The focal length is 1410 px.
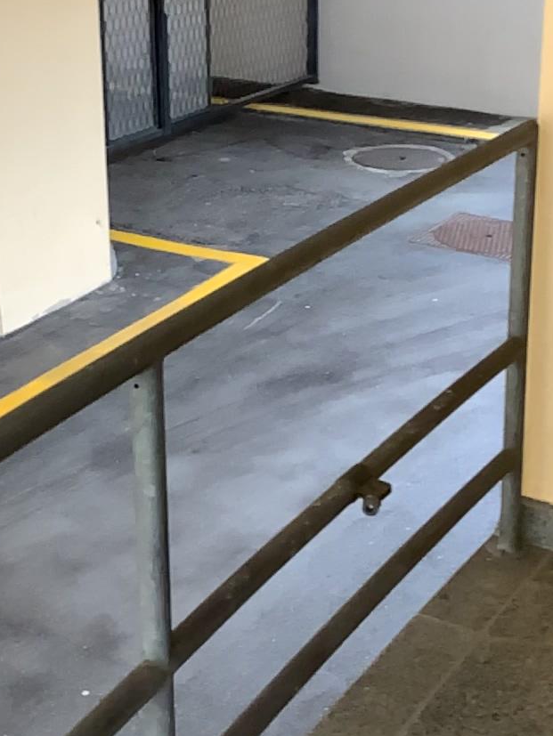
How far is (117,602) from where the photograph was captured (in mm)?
4625

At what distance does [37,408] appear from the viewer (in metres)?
1.63

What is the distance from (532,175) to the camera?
289cm

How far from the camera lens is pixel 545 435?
3.10m

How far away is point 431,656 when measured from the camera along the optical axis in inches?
110

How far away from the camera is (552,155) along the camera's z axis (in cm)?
286
